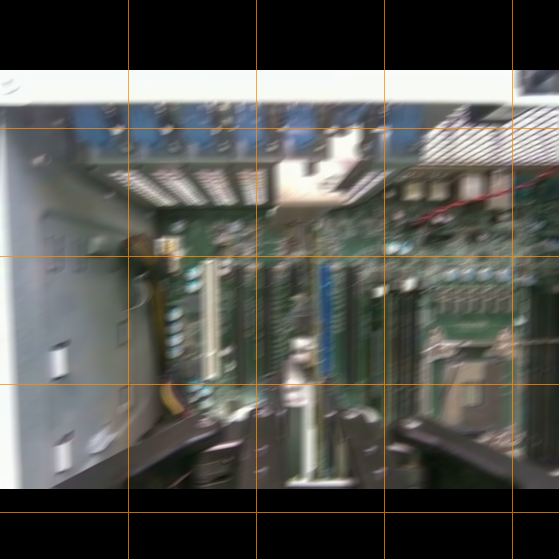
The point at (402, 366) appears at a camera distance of 258 millimetres.
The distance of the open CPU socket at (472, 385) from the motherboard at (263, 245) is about 192 millimetres.
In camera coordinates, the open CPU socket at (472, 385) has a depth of 262 millimetres.
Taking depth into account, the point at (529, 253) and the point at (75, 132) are 305 millimetres apart.
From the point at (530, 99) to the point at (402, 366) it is 193 millimetres.
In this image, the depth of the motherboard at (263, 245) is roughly 255 millimetres.
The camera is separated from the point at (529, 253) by 261 millimetres.
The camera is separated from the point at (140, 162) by 145 millimetres.
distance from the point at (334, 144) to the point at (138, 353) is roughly 171 millimetres
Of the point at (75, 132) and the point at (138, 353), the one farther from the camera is the point at (138, 353).
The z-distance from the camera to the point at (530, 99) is 109 millimetres.
